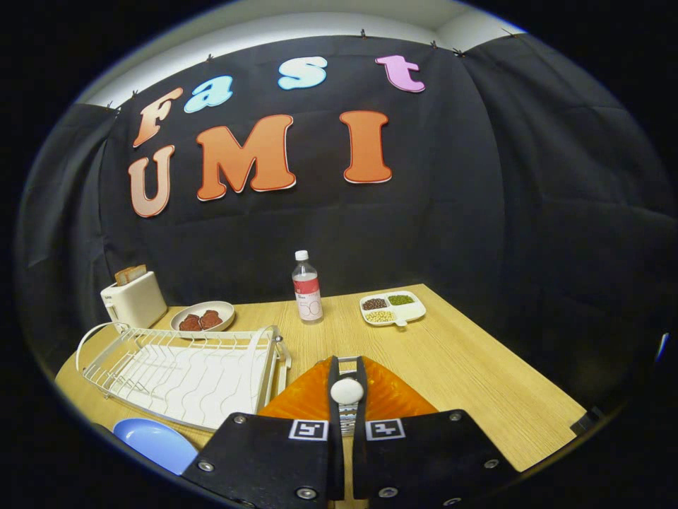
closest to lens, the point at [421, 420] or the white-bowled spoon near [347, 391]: point at [421, 420]
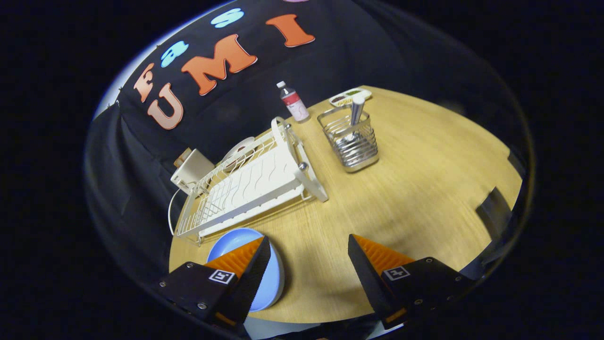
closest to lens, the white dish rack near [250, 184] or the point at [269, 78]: white dish rack near [250, 184]
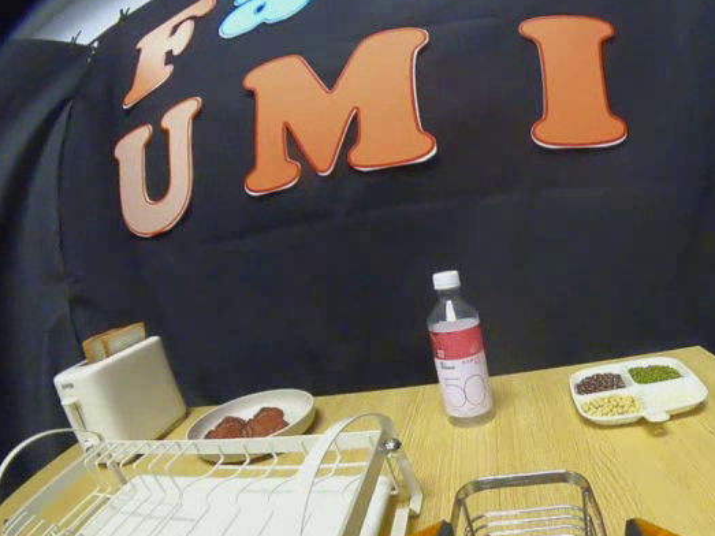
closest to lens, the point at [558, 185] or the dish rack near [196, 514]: dish rack near [196, 514]
